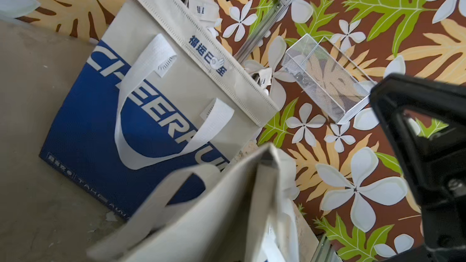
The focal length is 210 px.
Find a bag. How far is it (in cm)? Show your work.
Location: (124, 134)
Edge pixels: (78, 184), (214, 39)
Apparent size = √((214 - 78)² + (184 - 39)²) = 199 px
Physical size ≈ 26.5 cm
Depth = focal length · physical size / apparent size = 210 · 26.5 / 199 = 28.0 cm
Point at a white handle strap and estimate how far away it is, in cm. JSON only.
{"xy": [157, 57], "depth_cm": 22.2}
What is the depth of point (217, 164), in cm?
27.3
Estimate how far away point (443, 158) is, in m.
0.12
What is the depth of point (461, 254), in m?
0.11
